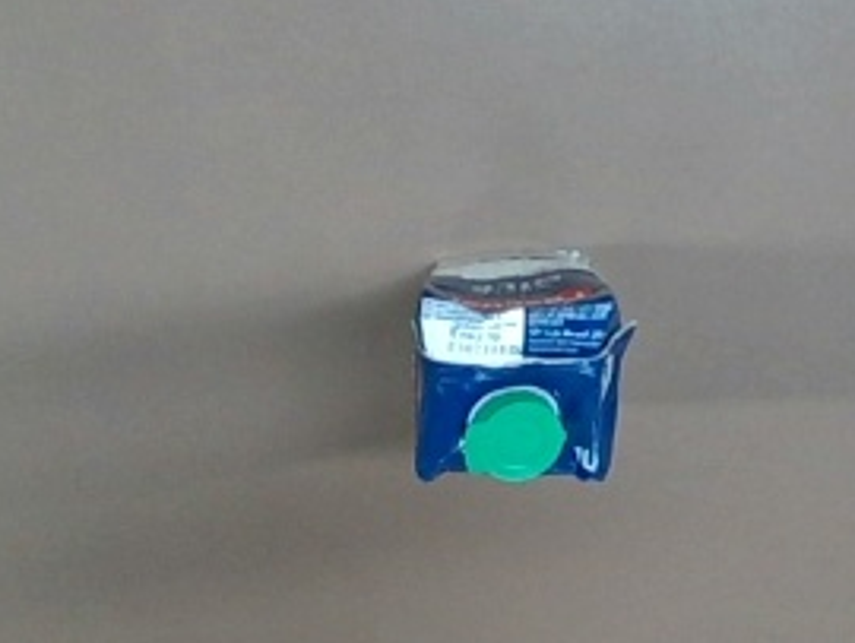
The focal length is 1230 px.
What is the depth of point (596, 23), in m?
0.583
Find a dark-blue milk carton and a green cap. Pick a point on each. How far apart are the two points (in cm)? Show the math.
Dark-blue milk carton: at (520, 337), depth: about 41.2 cm
Green cap: at (514, 435), depth: about 41.6 cm
Difference across the image: about 3.3 cm
Depth difference = 41.6 - 41.2 = 0.4 cm
Total distance = sqrt(difference across the image^2 + depth difference^2) = sqrt(3.3^2 + 0.4^2) = 3.3 cm
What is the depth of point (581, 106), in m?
0.592
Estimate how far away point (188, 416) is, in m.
0.630
